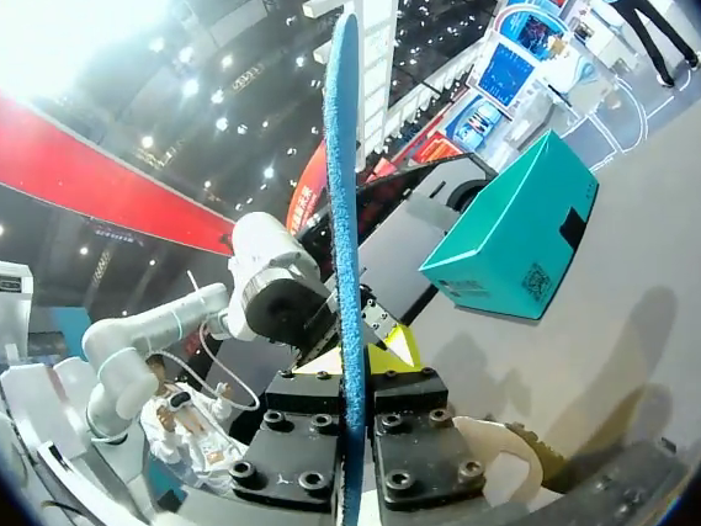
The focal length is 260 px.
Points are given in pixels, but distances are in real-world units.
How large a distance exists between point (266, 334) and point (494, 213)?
673 millimetres

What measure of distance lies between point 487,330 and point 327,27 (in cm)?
651.1

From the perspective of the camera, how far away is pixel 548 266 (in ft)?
0.953

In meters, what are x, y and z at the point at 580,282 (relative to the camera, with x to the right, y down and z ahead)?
(0.301, 0.030, 0.243)

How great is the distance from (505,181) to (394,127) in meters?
7.134

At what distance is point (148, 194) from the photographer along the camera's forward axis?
4.006 m

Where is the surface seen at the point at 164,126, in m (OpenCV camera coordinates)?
(-3.718, -2.644, 3.667)

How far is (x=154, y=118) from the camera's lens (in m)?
3.418

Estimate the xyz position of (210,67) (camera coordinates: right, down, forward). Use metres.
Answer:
(-2.781, -3.759, 3.457)

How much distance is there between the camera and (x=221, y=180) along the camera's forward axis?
5.399 meters

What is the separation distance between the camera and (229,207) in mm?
5990

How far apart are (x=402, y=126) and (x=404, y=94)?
104.8cm

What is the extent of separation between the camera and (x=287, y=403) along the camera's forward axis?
74 millimetres

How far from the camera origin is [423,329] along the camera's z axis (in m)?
0.740

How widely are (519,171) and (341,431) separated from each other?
599 mm

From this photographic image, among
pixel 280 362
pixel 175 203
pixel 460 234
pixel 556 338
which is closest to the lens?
pixel 556 338

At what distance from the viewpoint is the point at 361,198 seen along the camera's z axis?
2.697m

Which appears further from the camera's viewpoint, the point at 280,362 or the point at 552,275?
the point at 280,362

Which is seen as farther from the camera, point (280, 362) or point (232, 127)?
point (232, 127)

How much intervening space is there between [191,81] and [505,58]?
681.7cm

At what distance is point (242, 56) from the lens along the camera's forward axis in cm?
365.5

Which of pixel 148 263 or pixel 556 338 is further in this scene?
pixel 148 263

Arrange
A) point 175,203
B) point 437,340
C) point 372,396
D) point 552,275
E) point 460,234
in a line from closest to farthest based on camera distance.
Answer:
point 372,396
point 552,275
point 437,340
point 460,234
point 175,203
